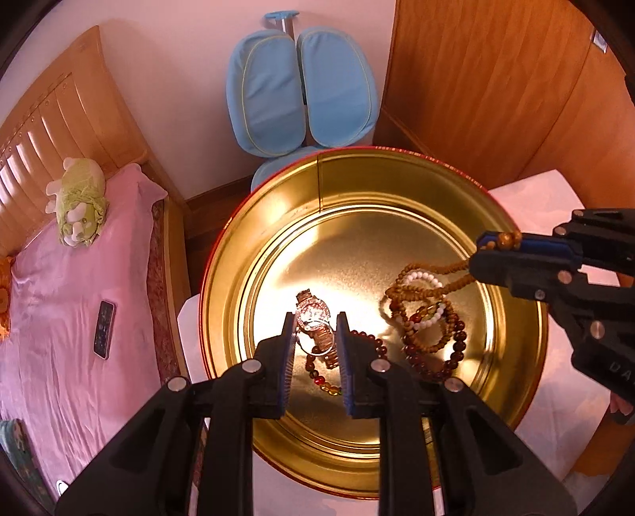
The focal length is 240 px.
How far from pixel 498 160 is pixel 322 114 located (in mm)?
562

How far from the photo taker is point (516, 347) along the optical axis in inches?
5.96

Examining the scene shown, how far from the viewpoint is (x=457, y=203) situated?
21.1 cm

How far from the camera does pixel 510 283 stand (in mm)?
78

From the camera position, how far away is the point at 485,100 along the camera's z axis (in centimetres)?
47.4

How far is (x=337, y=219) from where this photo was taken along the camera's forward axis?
10.13 inches

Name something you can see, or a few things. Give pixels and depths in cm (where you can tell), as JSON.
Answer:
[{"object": "plush toy", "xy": [79, 203]}, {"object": "round gold tin", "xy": [278, 199], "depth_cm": 20.8}, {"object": "phone", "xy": [104, 330]}, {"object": "blue chair", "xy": [302, 87], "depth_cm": 56.2}, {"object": "pink sheet", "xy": [60, 298]}, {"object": "wooden bead necklace", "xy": [421, 294]}]

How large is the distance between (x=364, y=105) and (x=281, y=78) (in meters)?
0.251

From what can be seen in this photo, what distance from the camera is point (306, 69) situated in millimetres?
508

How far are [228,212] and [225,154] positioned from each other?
29.5 cm

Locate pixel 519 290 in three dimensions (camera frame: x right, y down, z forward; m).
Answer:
(0.084, 0.012, 0.074)

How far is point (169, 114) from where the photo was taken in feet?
2.222

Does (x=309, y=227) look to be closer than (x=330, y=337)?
No

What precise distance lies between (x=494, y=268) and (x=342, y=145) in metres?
0.749

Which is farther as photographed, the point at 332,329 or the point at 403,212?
the point at 403,212

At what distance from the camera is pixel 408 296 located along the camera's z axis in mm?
211

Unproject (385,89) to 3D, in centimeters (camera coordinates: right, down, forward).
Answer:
(33.3, -80.4, 90.8)
